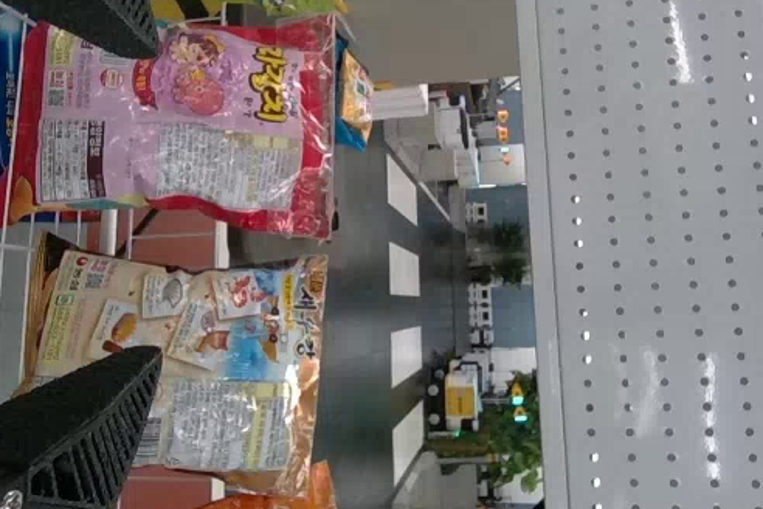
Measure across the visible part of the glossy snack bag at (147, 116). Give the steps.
True size ≈ 22.0 cm
Edge pixels: (22, 110), (331, 127)
Size in pixels = √((331 − 22)² + (127 − 110)²) = 309 px
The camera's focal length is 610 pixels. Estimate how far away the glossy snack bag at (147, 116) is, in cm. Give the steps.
Depth = focal length × true size / size in pixels = 610 × 22.0 / 309 = 43.4 cm
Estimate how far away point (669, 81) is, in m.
0.43
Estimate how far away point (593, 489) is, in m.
0.40
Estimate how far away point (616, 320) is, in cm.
41.6
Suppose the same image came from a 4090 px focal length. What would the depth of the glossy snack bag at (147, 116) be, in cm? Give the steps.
Depth = focal length × true size / size in pixels = 4090 × 22.0 / 309 = 291.2 cm
